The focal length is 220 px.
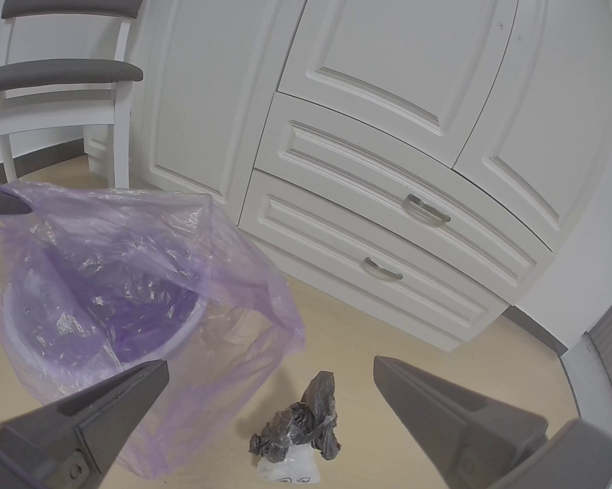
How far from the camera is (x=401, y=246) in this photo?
0.52 m

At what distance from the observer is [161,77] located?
1.402 ft

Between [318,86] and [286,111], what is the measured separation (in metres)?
0.08

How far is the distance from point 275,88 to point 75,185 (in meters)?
0.84

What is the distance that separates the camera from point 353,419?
1.249ft

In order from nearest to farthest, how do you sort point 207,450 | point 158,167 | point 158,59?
1. point 207,450
2. point 158,59
3. point 158,167

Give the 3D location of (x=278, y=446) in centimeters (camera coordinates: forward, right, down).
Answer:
(22.5, -2.4, 26.5)

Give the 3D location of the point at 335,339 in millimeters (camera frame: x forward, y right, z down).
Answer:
(535, 79, 236)

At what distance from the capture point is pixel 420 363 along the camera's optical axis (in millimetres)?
575

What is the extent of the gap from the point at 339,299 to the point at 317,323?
0.13 metres

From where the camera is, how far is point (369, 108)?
39.8cm

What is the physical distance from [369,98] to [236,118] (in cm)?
29.4

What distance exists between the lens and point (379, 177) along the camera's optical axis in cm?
45.4

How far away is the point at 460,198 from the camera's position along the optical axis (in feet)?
1.41

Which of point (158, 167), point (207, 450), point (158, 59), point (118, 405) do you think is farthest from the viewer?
point (158, 167)

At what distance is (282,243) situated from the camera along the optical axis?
601 millimetres

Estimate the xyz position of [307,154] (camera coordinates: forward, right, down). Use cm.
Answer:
(46.6, 0.7, -19.6)

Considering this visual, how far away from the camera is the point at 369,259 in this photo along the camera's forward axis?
55.2 cm

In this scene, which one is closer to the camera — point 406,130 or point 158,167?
point 406,130

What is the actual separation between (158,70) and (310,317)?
790mm

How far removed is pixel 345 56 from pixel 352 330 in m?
0.64

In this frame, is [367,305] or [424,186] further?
[367,305]

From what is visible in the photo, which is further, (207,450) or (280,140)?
(280,140)
